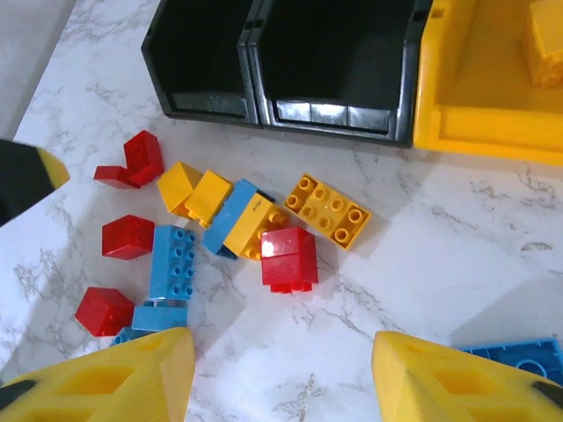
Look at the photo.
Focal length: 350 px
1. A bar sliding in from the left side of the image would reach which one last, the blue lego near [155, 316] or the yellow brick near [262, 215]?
the yellow brick
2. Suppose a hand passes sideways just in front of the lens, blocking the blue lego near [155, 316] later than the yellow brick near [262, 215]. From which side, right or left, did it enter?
right
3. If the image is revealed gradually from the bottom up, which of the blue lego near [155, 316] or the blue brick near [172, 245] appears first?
the blue lego
